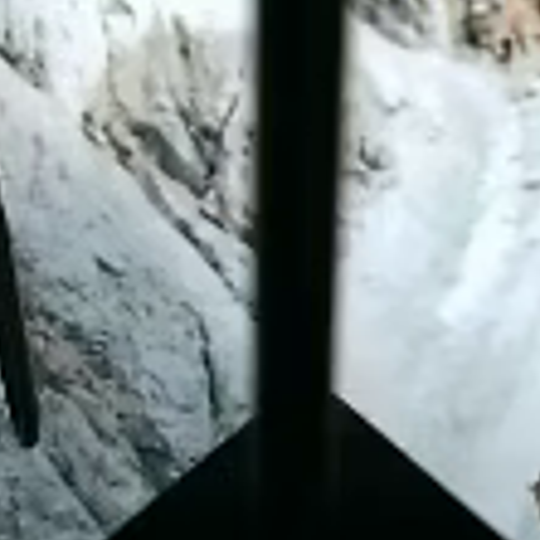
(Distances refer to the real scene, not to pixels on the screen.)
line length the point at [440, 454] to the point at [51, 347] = 11.7 cm.
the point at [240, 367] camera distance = 32.5 cm.
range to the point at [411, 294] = 30.2 cm.
